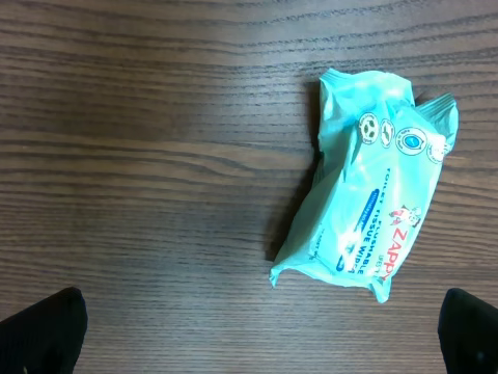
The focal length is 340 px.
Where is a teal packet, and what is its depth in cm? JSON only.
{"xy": [387, 139], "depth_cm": 15.9}
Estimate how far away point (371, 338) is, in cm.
23.8
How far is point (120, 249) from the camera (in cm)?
19.9
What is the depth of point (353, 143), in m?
0.159
